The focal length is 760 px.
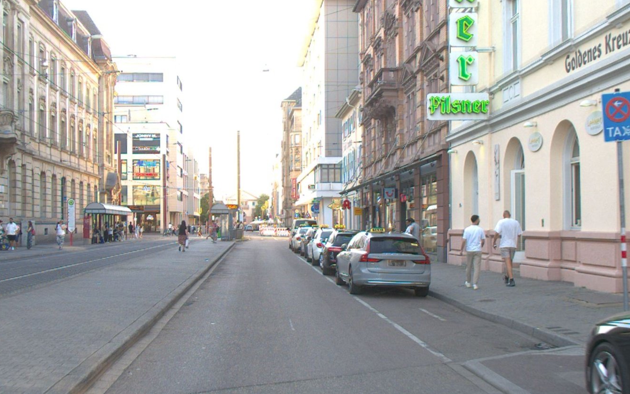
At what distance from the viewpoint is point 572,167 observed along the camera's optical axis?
1960 cm

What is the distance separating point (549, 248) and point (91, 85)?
6571cm

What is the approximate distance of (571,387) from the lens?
7.52 m

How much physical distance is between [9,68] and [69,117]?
19135 millimetres

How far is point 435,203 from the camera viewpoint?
1315 inches

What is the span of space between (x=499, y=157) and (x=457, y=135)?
13.4ft

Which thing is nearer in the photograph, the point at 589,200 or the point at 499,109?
the point at 589,200

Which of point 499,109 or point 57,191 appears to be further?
point 57,191

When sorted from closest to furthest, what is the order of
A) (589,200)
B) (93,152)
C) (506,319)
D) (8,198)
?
(506,319)
(589,200)
(8,198)
(93,152)

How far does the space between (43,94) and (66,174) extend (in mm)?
8655

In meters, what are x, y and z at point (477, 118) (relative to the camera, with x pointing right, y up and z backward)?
(5.04, 2.32, -24.13)

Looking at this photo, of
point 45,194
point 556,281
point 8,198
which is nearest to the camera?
point 556,281

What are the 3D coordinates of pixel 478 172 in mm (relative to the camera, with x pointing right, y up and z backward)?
(5688, 808, -27192)

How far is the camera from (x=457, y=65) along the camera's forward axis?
24.2m

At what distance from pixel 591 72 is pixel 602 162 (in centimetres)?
187

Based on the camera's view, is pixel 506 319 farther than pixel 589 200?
No

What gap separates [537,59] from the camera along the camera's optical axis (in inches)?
805

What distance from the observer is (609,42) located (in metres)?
16.5

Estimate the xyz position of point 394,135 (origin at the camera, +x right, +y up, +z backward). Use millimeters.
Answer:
(4228, 3137, -41275)

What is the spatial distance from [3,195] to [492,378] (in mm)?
44191

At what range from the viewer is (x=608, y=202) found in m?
16.6

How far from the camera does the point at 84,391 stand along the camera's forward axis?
6.60 m

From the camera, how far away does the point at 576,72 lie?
1828 cm
